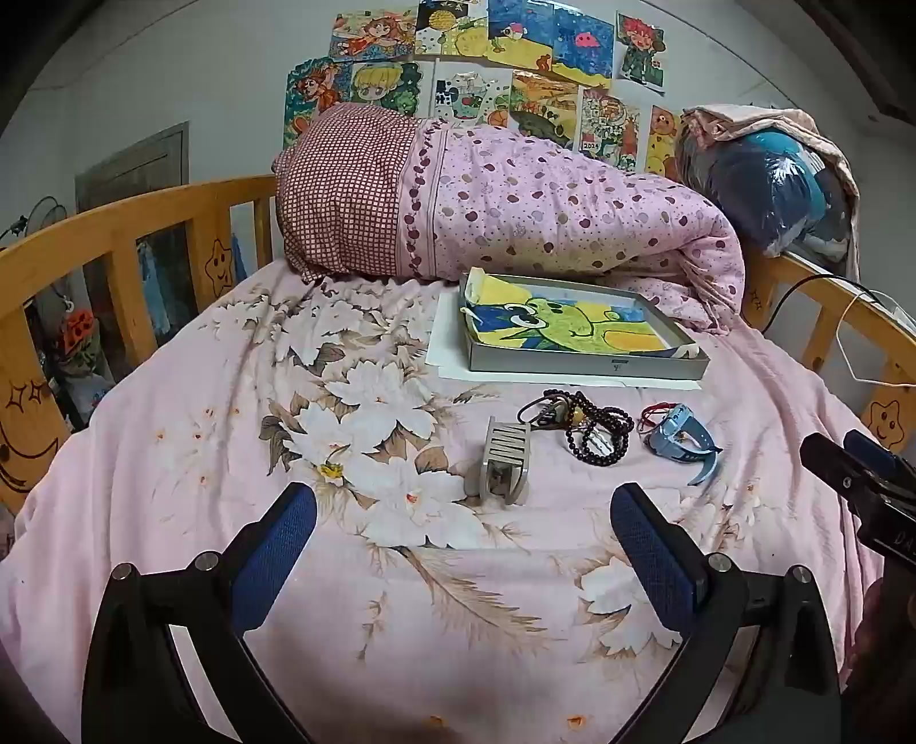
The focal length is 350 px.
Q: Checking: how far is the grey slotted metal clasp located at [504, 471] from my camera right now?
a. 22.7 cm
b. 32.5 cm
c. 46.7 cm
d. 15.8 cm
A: a.
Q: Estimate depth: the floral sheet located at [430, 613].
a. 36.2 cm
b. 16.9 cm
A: b.
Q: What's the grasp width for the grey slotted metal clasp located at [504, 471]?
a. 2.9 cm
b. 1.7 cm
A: a.
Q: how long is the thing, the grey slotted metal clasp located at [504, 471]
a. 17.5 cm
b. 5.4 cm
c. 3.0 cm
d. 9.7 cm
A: b.
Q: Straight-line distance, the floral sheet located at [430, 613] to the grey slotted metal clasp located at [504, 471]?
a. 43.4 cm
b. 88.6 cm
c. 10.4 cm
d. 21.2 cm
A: c.
